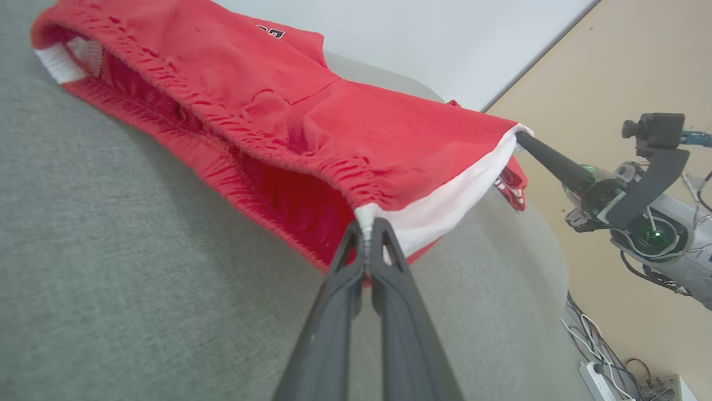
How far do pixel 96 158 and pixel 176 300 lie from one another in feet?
0.273

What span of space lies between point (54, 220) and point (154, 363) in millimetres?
72

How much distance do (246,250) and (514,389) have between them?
0.346 metres

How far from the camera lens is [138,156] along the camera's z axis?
0.157 m

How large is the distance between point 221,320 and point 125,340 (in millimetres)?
36

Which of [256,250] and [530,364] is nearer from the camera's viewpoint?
[256,250]

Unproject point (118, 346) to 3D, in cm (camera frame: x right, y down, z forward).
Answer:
(-8.8, 5.4, 10.4)

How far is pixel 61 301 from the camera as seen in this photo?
0.334 ft

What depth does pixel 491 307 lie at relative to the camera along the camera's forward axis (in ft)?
1.197

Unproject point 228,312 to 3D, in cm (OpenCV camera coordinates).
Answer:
(-6.0, 5.2, 13.4)

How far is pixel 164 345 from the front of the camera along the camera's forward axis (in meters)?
0.112

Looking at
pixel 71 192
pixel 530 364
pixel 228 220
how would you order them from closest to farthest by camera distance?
pixel 71 192 < pixel 228 220 < pixel 530 364

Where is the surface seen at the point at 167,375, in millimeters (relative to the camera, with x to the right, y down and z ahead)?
(-73, 67, 107)

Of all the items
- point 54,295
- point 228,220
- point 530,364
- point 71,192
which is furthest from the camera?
point 530,364

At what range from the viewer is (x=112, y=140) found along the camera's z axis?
0.155 m

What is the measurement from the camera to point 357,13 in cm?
54.5

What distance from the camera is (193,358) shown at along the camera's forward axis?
0.115 m

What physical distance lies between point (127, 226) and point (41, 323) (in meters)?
0.048

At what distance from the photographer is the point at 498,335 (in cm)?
34.4

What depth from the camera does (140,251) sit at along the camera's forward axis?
12.8cm

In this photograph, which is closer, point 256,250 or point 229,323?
point 229,323

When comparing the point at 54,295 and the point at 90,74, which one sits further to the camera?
the point at 90,74
